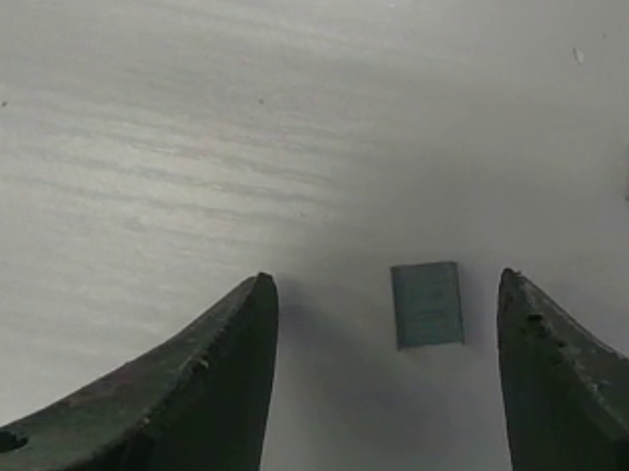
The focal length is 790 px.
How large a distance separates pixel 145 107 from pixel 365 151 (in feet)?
0.145

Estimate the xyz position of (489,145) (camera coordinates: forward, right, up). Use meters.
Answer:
(0.154, 0.035, 0.018)

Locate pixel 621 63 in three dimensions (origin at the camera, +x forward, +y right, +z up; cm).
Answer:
(15.2, 6.3, 3.5)

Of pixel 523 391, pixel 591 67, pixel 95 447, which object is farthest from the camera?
pixel 591 67

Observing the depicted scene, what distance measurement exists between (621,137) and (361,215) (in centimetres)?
5.5

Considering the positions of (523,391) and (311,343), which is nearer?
(523,391)

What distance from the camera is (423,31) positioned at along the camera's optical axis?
0.155m

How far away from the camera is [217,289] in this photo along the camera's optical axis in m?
0.157

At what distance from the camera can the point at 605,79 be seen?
0.152 m

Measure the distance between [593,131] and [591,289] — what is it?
0.032 m

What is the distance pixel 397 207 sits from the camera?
0.508ft

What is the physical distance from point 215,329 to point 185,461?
3.1cm

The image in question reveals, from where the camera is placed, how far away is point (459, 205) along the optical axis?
0.154m

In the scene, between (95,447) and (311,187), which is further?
(311,187)

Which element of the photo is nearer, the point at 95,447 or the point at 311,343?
the point at 95,447

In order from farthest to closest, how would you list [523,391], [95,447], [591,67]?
[591,67] > [523,391] > [95,447]

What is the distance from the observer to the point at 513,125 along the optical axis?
0.153 m

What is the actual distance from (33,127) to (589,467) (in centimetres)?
12.3

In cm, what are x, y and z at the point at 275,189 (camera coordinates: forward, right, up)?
(15.6, -0.7, 0.9)

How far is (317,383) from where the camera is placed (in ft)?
0.510

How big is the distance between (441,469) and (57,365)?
7.7 cm

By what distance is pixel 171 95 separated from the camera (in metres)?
0.158

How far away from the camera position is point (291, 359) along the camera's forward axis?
0.156 metres
